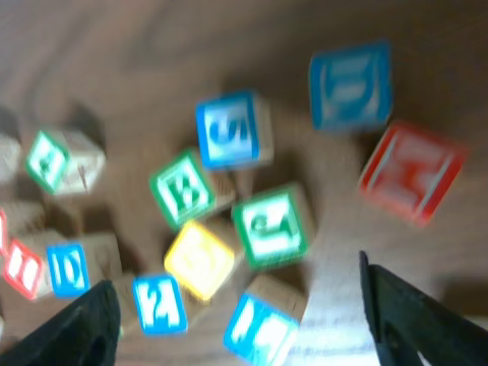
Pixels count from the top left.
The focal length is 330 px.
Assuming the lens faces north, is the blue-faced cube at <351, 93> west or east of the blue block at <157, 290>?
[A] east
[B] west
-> [A]
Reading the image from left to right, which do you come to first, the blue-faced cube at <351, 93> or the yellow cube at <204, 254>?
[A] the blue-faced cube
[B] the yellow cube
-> [B]
